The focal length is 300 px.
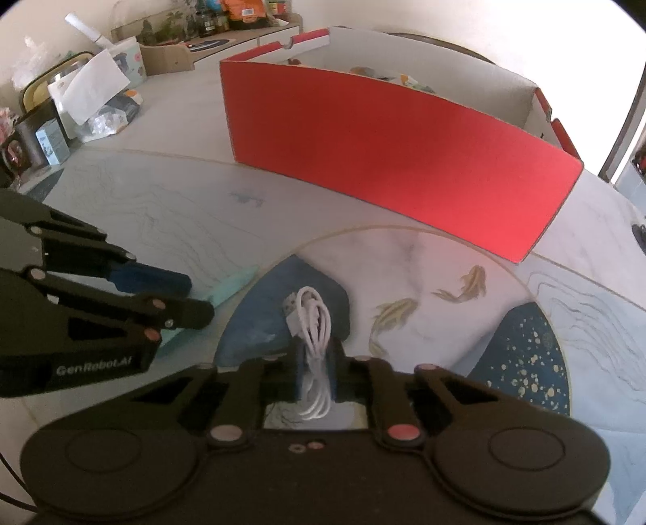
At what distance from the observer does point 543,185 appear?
0.147 meters

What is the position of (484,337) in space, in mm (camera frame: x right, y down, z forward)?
(112, 41, 174)

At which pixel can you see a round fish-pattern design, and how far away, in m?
[444, 291], 0.195 m

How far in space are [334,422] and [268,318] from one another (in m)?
0.075

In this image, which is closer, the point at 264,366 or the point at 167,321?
the point at 264,366

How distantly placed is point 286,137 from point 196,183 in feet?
0.324

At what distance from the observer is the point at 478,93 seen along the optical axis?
27.3 centimetres

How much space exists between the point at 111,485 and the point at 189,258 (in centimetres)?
19.1

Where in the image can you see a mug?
(32, 129)

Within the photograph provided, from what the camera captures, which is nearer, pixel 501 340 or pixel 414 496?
pixel 414 496

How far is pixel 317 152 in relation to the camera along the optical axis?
22.4cm

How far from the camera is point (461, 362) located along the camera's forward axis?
0.543 ft

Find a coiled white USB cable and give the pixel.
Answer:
(311, 323)

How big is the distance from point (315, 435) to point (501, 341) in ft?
0.560

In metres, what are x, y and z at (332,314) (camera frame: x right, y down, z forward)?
(0.010, 0.024, 0.185)

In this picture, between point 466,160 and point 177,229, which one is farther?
point 177,229

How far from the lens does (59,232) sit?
4.42 inches

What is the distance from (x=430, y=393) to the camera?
0.073 metres

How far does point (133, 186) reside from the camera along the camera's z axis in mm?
264

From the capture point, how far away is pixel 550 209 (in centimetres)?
15.6
